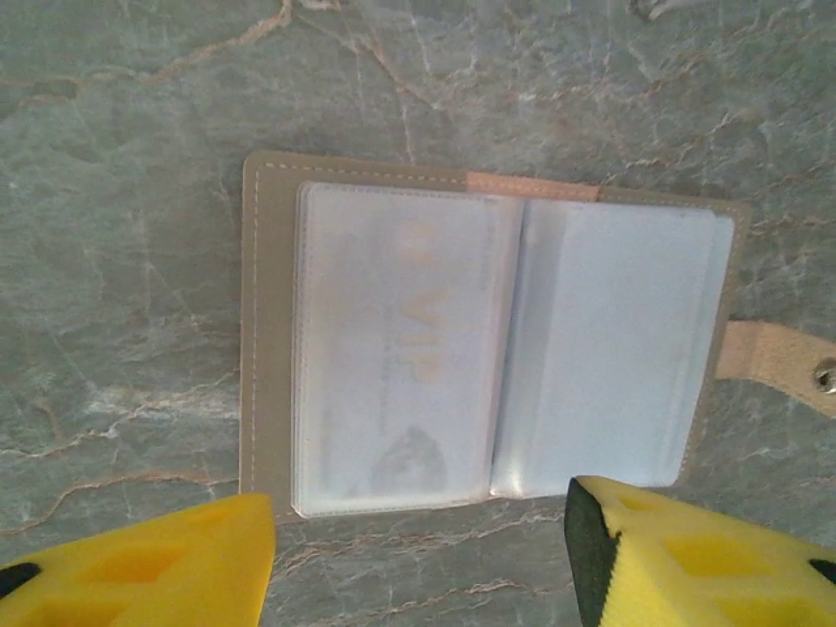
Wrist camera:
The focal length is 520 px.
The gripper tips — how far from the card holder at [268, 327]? Approximately 7.1 centimeters.
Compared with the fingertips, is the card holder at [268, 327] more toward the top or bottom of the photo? Top.
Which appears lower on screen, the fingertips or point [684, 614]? Point [684, 614].
